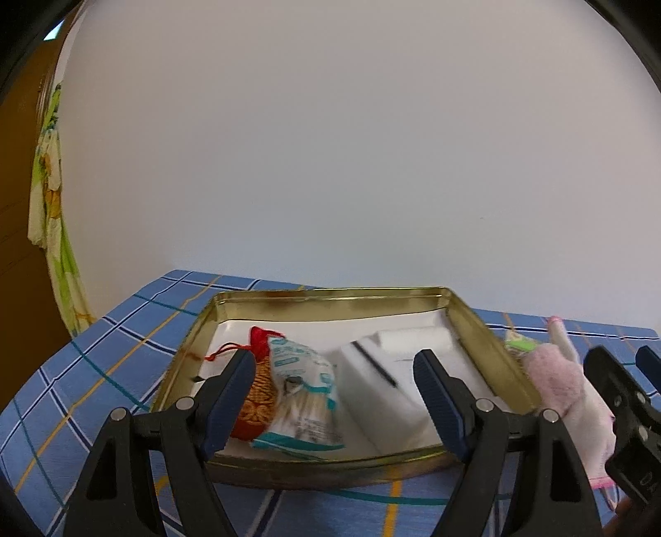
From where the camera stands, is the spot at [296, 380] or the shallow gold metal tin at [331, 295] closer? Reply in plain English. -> Weighing the spot at [296, 380] against the shallow gold metal tin at [331, 295] for camera distance, the nearer is the spot at [296, 380].
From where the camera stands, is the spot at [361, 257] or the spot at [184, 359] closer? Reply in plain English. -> Weighing the spot at [361, 257] against the spot at [184, 359] for camera distance, the nearer is the spot at [184, 359].
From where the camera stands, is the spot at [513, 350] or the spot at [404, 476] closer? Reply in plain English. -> Weighing the spot at [513, 350] against the spot at [404, 476] for camera distance, the nearer is the spot at [404, 476].
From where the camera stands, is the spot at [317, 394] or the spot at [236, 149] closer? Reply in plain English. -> Weighing the spot at [317, 394] against the spot at [236, 149] for camera distance, the nearer is the spot at [317, 394].
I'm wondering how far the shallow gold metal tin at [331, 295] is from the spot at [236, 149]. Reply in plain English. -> Straight-line distance, the spot at [236, 149] to the shallow gold metal tin at [331, 295]: 10.0 inches.
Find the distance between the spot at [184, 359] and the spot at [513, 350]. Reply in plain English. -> Measured point to point, the spot at [184, 359] and the spot at [513, 350] are 12.3 inches apart.
